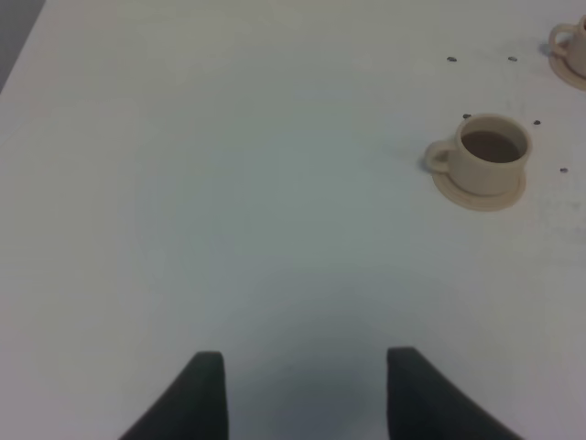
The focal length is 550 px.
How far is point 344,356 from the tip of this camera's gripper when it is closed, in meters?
0.21

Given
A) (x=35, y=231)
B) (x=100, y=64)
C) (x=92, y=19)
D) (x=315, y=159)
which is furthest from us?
(x=92, y=19)

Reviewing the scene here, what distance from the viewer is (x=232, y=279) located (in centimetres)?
35.6

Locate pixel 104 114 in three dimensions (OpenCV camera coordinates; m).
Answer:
(-0.153, -0.086, 0.442)

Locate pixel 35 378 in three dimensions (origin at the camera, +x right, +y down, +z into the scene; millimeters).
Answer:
(-149, 88, 318)

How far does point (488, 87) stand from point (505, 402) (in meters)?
0.26

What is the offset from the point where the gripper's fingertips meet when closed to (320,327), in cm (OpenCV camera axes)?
(1.1, 3.3, 21.4)

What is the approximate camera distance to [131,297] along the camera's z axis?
13.72 inches

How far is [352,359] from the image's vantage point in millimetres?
326

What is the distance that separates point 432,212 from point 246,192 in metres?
0.13

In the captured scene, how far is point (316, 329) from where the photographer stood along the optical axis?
33.6 cm

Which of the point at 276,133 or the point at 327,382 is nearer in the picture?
the point at 327,382

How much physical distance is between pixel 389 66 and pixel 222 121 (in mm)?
153

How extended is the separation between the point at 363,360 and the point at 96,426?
0.15 m

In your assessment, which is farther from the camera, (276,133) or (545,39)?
(545,39)

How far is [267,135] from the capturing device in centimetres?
43.0

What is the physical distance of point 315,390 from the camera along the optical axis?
12.42 inches

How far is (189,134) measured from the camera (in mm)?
430

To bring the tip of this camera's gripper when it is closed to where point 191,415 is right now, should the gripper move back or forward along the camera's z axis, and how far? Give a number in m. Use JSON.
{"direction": "back", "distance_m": 0.032}

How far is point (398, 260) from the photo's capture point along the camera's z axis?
36.5 cm

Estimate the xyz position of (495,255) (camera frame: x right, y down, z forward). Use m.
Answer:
(0.130, 0.021, 0.367)

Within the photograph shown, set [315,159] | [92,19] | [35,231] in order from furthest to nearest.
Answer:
[92,19] > [315,159] > [35,231]

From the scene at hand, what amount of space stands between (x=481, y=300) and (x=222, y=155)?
20.9 centimetres

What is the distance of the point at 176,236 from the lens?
375mm

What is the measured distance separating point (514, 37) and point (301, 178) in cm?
24.9

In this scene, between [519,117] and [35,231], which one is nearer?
[35,231]

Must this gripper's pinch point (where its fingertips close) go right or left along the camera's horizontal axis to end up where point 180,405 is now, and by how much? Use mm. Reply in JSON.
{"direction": "left", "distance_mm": 23}
